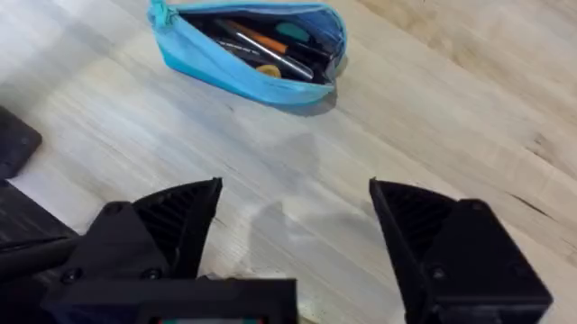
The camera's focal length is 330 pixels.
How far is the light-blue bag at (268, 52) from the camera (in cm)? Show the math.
Physical size ≈ 22.0 cm
Edges: (162, 51), (344, 54)
Size in pixels = √((344 - 162)² + (54 - 51)²) = 182 px
Distance from the camera = focal length · physical size / size in pixels = 330 · 22.0 / 182 = 39.9 cm
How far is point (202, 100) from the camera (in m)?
0.428
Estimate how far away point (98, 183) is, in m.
0.421
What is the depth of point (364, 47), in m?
0.430
